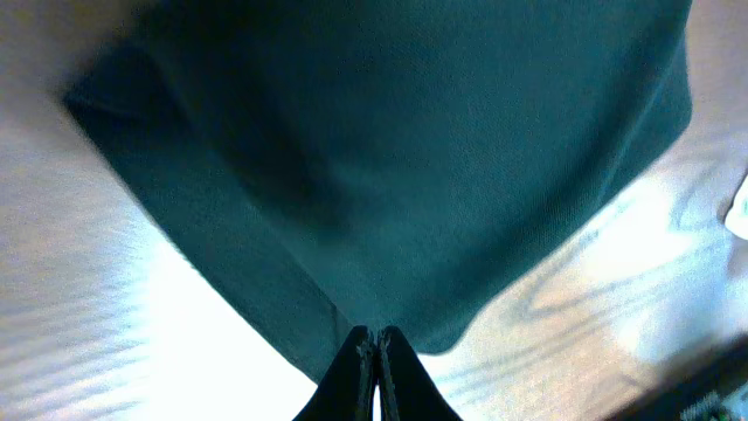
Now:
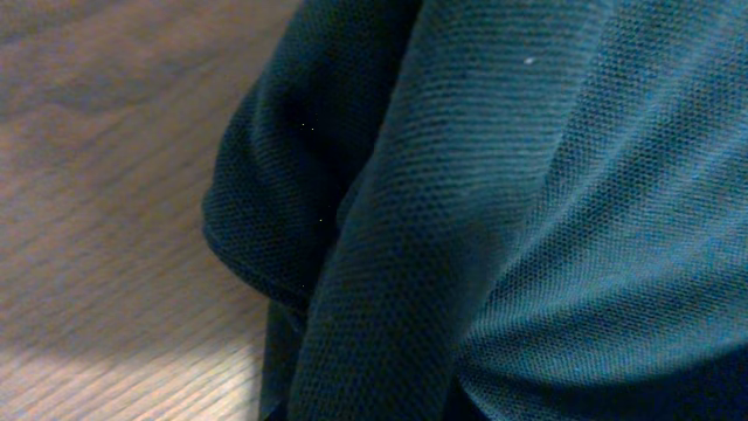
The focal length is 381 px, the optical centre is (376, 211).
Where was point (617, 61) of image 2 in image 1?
out of view
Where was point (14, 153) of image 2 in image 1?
out of view
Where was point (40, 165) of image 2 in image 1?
out of view
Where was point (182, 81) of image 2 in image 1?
out of view
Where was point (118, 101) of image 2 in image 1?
out of view
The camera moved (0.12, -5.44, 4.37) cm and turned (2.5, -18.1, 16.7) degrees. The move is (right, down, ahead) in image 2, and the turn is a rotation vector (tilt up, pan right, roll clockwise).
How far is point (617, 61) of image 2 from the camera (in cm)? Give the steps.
In image 1: out of view, so can't triangulate
Depth: about 7.4 cm
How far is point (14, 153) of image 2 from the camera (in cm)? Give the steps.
In image 1: out of view, so can't triangulate
Depth: about 9.2 cm
